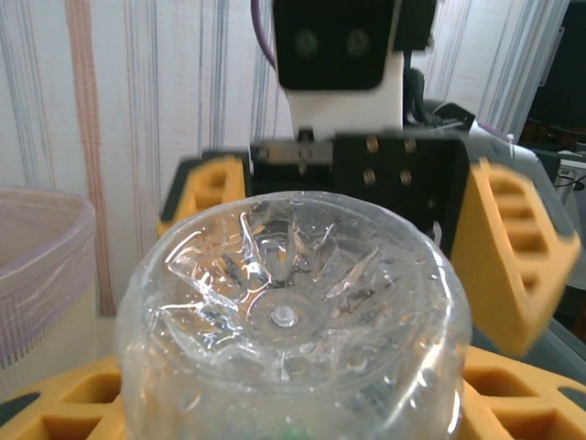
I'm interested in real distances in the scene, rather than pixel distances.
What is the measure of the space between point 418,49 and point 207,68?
21.82 inches

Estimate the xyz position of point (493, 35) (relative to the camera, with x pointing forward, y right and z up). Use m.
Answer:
(0.638, 0.370, 0.329)

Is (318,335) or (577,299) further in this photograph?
(577,299)

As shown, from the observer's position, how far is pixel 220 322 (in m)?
0.06

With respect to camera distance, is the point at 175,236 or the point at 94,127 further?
the point at 94,127

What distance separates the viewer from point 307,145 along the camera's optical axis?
162 millimetres

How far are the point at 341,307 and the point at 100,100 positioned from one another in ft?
2.26

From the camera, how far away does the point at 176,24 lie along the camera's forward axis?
0.58 metres

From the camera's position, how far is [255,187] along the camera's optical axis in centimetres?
17.2

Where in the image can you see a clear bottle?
(293, 321)

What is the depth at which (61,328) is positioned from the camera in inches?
16.13

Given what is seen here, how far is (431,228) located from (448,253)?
0.02 m

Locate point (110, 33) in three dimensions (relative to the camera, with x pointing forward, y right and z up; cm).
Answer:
(58.0, -29.4, 30.2)

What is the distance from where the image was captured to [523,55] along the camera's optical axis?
0.65 m

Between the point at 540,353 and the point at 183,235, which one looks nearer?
the point at 183,235

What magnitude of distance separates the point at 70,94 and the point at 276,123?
14.11 inches

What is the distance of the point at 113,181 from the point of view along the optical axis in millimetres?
675

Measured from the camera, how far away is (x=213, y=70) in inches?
24.30
